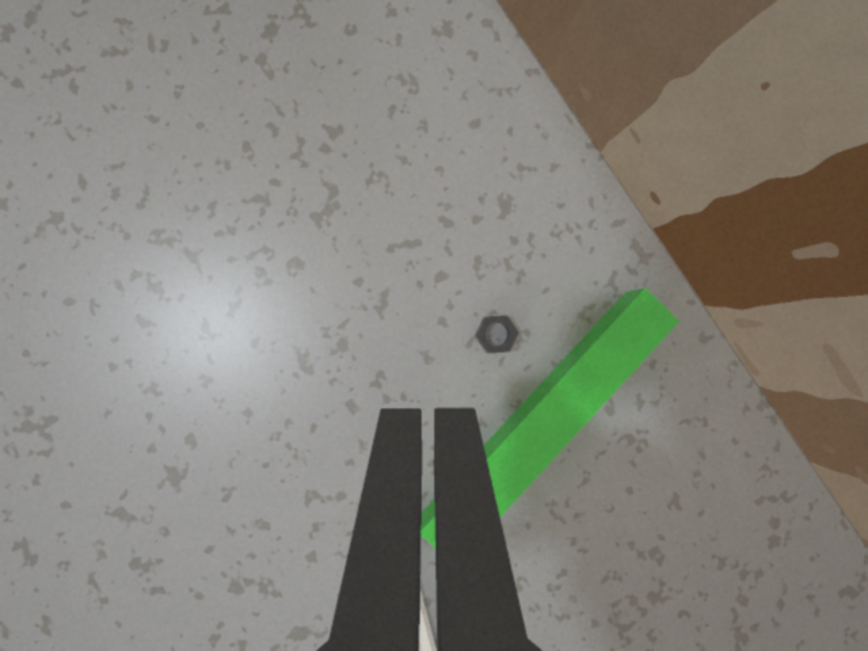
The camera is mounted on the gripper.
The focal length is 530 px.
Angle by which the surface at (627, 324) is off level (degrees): 0
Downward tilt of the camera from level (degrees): 86
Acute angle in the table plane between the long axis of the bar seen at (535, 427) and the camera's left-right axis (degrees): 46
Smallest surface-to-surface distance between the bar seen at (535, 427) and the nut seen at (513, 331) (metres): 0.021
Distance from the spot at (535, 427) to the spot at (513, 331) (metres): 0.042
